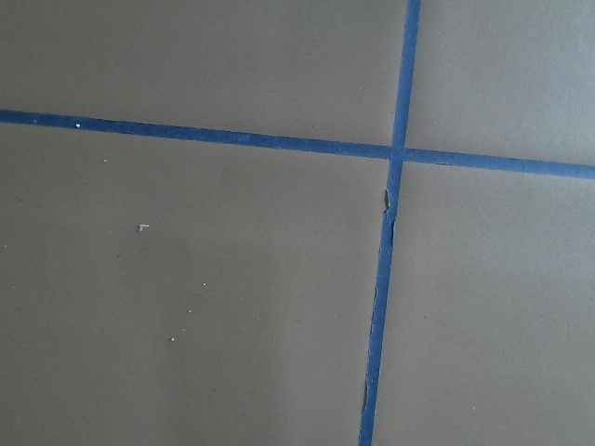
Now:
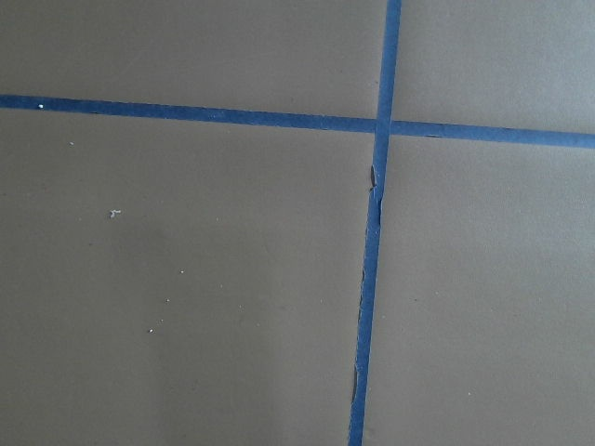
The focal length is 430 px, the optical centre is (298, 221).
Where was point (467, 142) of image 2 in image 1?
[475, 170]
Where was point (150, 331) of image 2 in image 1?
[171, 339]
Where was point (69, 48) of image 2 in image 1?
[107, 73]
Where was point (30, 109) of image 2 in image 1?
[67, 127]
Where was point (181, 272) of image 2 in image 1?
[203, 285]
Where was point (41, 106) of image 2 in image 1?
[78, 125]
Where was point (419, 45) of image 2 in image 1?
[433, 79]
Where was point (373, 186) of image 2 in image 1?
[386, 208]
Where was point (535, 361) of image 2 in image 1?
[537, 379]
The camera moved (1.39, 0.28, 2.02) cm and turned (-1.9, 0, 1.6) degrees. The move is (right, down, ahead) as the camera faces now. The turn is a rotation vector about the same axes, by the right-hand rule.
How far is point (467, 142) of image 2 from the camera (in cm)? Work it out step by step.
Match in image 1: (475, 170)
Lens distortion: small
With the camera's turn undone = (475, 170) rotated by (1.9, 0, -1.6) degrees = (474, 151)
Shift in y = 151 - 142 = 9 px, too small to triangulate
Depth by eye ≈ 31.0 cm
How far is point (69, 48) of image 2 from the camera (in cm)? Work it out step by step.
Match in image 1: (107, 73)
Lens distortion: small
With the camera's turn undone = (107, 73) rotated by (1.9, 0, -1.6) degrees = (100, 62)
Shift in x = 100 - 69 = 31 px
Pixels from centre = 100 - 298 = -198 px
Depth = (focal length × move right - pixels from centre × move ahead) / shift = (430 × 1.39 - (-198) × 2.02) / 31 = (597.7 - (-399.96)) / 31 = 997.66 / 31 = 32.2 cm
